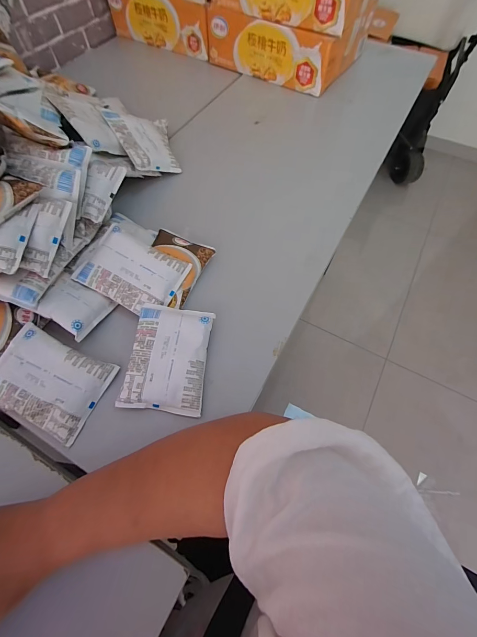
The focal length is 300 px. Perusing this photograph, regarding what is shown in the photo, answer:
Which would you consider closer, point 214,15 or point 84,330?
point 84,330

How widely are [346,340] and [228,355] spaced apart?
979 millimetres

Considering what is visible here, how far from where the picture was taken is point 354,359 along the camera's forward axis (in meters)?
1.214

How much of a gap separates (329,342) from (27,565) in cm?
117.7

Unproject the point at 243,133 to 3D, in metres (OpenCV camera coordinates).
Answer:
(0.010, -0.382, 0.616)

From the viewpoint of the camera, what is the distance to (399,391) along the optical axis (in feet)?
3.691

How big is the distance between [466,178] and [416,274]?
842 mm

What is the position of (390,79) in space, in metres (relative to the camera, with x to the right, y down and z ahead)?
(0.382, -0.601, 0.748)

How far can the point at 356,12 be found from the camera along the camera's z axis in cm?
62.2

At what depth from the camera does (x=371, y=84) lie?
743 mm

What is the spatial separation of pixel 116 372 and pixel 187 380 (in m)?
0.093

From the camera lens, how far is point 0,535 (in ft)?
0.747

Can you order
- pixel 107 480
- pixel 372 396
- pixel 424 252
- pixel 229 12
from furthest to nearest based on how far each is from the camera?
1. pixel 424 252
2. pixel 372 396
3. pixel 229 12
4. pixel 107 480

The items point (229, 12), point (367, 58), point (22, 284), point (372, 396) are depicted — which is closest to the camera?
point (22, 284)

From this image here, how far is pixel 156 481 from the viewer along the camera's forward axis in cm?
25.4

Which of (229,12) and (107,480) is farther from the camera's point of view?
(229,12)

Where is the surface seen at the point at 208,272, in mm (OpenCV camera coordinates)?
(-46, -71, 462)

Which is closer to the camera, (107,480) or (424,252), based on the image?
(107,480)

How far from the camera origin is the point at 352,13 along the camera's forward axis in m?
0.607

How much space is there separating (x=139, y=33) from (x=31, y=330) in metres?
0.881

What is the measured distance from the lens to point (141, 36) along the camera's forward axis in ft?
2.605

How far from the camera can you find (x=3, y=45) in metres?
0.479

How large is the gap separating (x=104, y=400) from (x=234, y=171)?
46.8 centimetres
